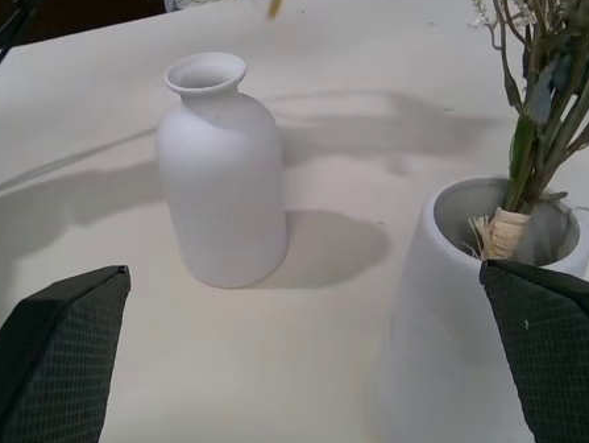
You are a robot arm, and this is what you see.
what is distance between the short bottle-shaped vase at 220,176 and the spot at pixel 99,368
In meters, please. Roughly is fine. Somewhere around 0.21 m.
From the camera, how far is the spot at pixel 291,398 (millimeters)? 284 mm or so.
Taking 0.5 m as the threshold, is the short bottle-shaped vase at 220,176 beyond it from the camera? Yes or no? no
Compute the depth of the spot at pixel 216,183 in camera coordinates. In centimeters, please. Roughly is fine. 29 cm from the camera.
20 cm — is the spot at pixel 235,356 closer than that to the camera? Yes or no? no
